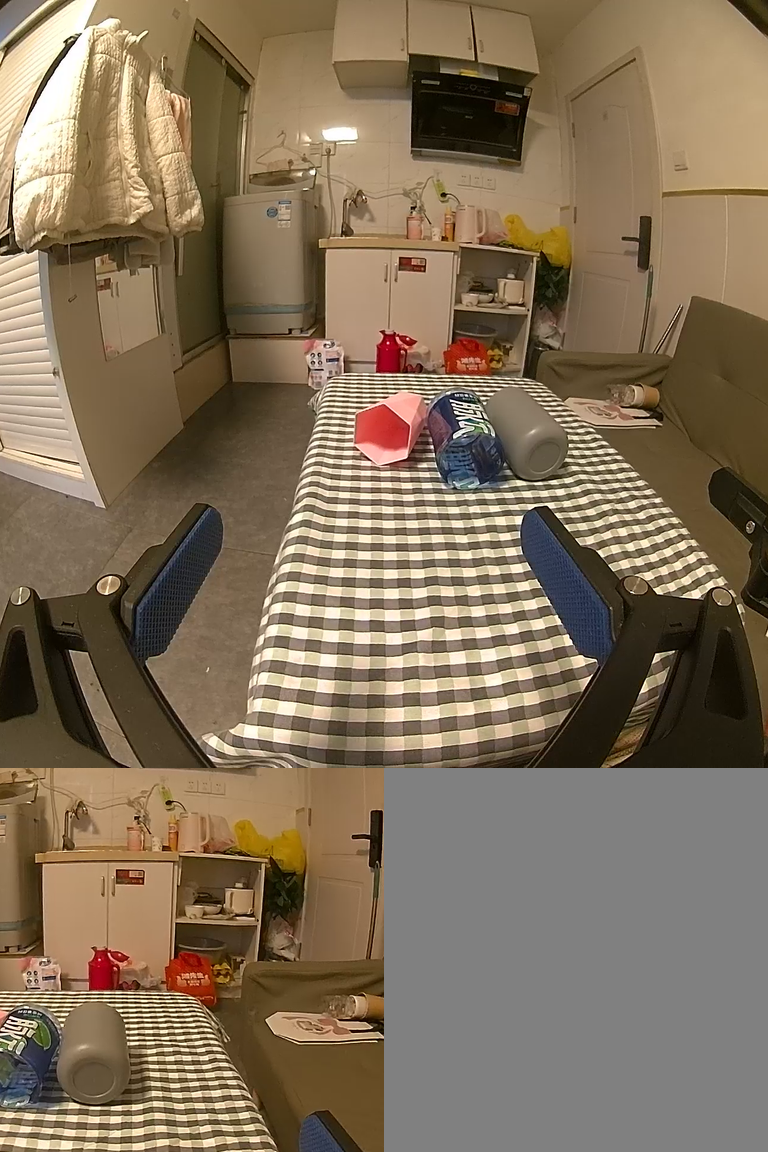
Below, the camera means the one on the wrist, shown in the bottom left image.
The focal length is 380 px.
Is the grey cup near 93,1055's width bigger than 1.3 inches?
Yep.
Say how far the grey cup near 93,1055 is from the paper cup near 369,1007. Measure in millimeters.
1029 millimeters.
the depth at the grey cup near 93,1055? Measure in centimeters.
34 centimeters.
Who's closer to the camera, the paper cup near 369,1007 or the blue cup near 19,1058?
The blue cup.
